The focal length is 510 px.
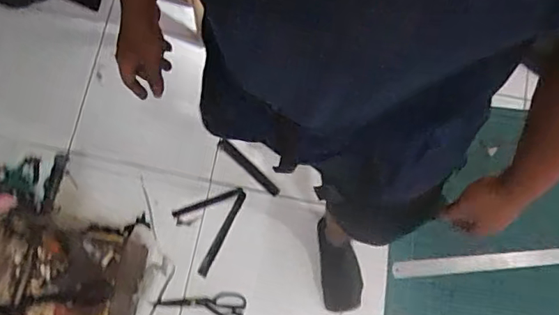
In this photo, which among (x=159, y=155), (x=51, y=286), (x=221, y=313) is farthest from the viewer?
(x=159, y=155)

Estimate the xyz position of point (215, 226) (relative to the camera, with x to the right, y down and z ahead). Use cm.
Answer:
(-16.9, 18.3, 133.7)

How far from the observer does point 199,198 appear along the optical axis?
136.2 cm

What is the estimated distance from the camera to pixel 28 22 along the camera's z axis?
4.942 feet

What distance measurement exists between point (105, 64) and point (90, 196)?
40.1 centimetres

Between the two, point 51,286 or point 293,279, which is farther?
point 293,279

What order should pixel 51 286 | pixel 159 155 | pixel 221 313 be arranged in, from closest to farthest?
pixel 51 286 < pixel 221 313 < pixel 159 155

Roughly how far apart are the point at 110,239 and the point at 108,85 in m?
0.528

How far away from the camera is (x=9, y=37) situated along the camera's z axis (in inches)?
58.65

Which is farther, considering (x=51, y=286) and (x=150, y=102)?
(x=150, y=102)

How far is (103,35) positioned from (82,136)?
314 millimetres

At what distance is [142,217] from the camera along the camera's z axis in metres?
1.323

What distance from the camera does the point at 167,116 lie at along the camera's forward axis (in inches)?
55.52

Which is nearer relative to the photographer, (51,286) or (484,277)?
(51,286)

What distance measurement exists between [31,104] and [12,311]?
69.1 cm

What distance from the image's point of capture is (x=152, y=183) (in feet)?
4.445

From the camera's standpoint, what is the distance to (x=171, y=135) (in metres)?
1.398

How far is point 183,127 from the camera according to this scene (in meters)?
1.408

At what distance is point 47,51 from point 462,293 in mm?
1352

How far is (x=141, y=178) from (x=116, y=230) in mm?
153

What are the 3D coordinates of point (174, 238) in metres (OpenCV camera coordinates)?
(-0.275, 0.213, 1.322)

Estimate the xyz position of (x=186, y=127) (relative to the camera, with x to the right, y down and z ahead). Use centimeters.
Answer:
(-25.7, -8.1, 140.8)

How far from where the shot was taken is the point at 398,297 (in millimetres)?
1304
